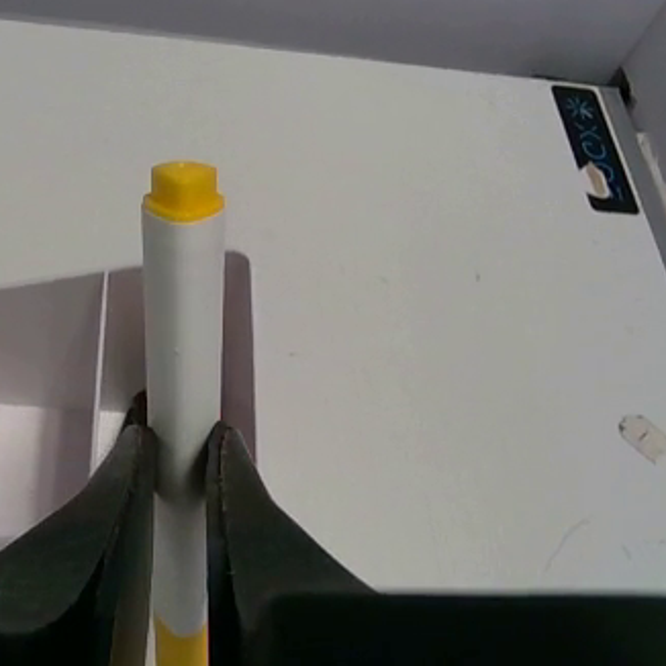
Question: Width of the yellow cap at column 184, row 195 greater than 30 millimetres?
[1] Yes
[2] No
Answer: [2] No

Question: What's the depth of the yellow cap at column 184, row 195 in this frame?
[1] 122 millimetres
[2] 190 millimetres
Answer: [1] 122 millimetres

